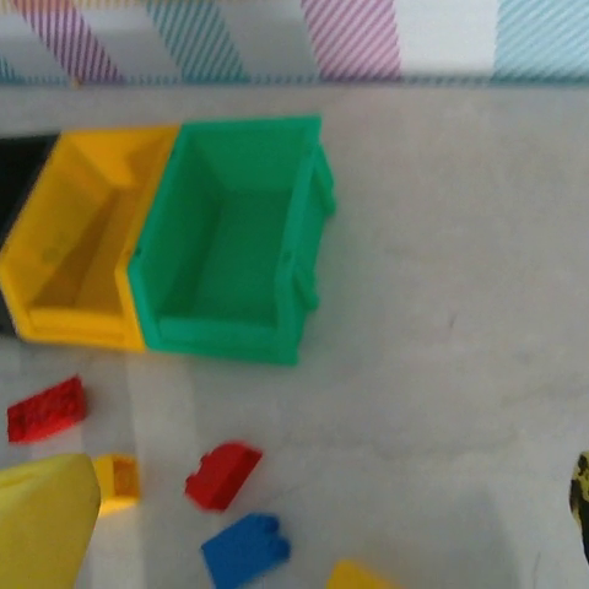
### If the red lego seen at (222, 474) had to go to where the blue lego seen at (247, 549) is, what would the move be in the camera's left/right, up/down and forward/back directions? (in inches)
right by 0.8 in, then down by 1.4 in, then back by 0.9 in

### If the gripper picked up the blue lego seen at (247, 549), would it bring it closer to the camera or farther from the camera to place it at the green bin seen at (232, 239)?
farther

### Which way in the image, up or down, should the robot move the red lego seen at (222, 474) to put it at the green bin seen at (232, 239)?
up

